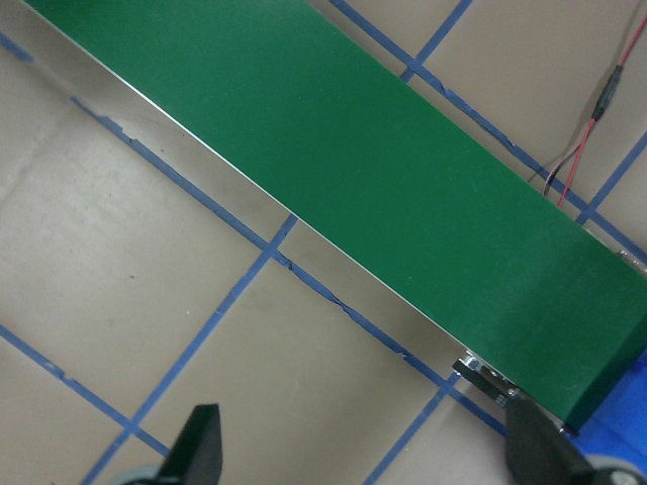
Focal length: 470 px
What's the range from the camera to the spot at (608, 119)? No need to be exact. 481 millimeters
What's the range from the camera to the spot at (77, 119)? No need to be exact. 473 millimeters
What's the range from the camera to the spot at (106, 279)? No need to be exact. 486 millimeters
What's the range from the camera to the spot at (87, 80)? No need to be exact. 471 millimeters
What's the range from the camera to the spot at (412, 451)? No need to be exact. 506 millimeters
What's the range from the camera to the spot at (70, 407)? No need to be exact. 496 millimeters
